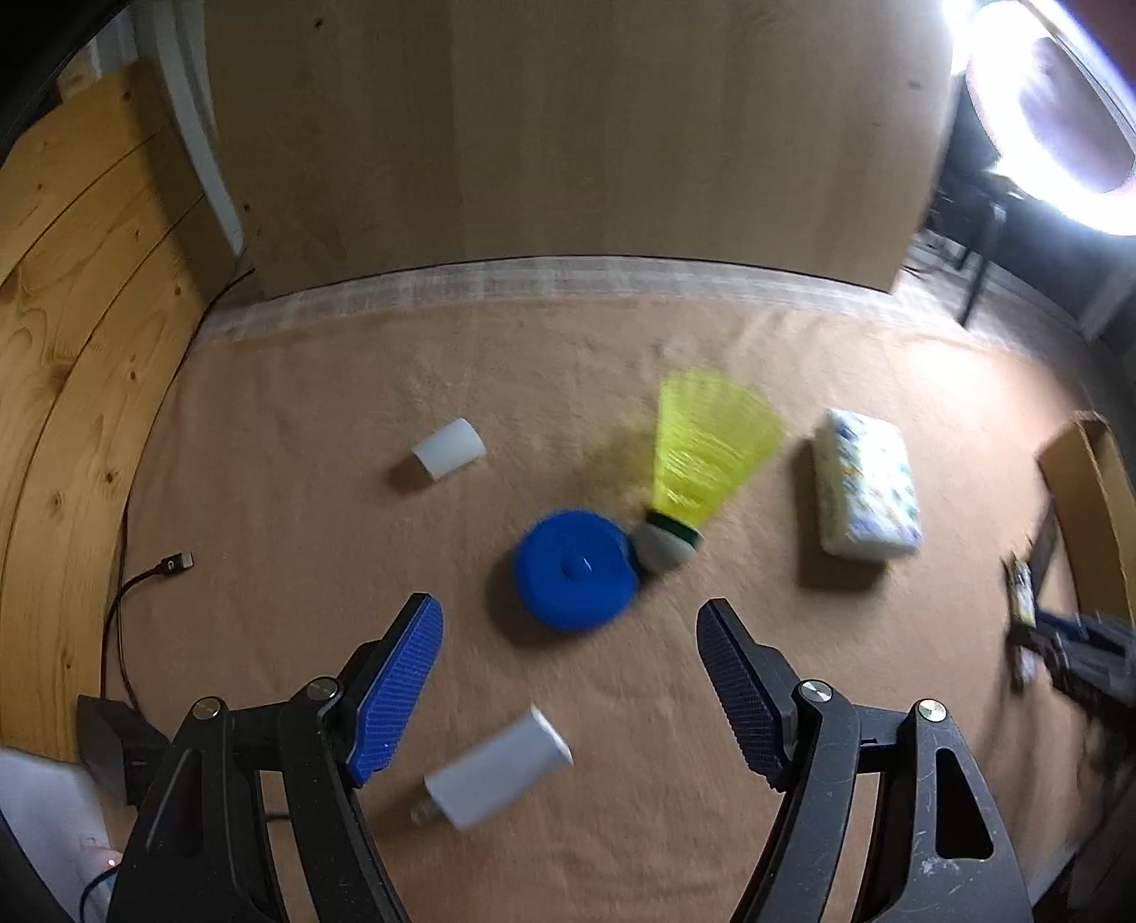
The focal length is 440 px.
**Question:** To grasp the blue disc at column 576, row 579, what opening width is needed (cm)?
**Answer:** 5.0 cm.

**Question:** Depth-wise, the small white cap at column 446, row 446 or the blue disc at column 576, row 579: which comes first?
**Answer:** The blue disc.

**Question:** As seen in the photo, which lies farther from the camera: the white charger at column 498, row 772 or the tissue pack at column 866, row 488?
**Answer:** The tissue pack.

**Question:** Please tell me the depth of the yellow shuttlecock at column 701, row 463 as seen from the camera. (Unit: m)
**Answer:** 0.173 m.

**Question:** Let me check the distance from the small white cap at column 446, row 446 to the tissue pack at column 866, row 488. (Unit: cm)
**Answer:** 20.6 cm.

